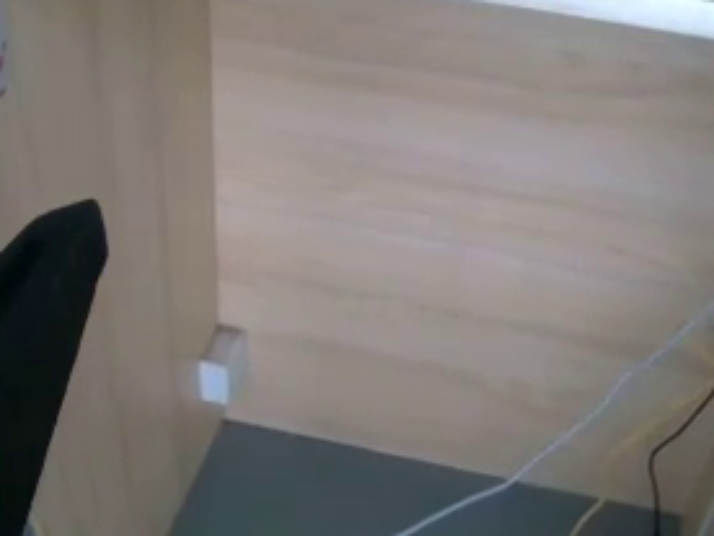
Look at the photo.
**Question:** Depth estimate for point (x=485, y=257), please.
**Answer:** 1.057 meters.

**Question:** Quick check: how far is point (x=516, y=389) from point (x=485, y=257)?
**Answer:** 0.223 meters.

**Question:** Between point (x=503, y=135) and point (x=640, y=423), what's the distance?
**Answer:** 0.475 meters.

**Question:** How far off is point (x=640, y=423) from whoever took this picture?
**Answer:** 1.159 meters.

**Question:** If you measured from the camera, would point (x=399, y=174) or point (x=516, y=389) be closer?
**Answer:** Point (x=399, y=174).

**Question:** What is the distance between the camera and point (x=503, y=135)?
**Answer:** 0.958 meters.

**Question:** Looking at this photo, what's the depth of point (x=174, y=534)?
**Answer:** 1.178 meters.

